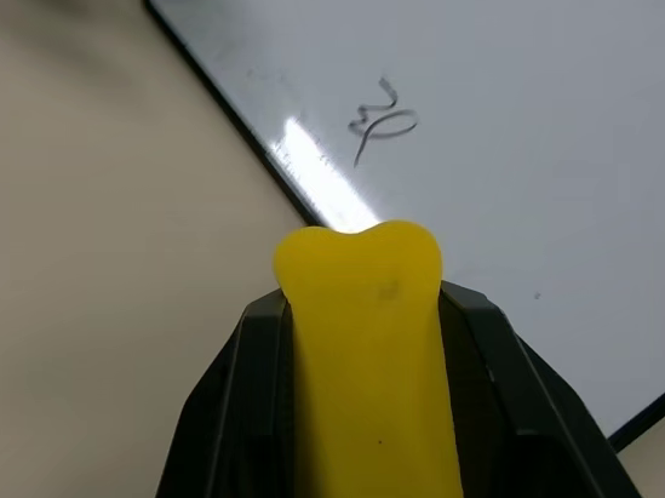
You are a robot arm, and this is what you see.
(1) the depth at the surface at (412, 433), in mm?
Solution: ~79 millimeters
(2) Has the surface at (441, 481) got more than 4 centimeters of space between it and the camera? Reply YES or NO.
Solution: YES
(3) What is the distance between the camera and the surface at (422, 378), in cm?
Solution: ~8.3 centimeters
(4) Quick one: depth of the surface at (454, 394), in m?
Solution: ~0.079 meters
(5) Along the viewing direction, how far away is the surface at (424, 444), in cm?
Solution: ~7.9 centimeters
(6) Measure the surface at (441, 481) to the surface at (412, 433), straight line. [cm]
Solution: ~0.9 centimeters
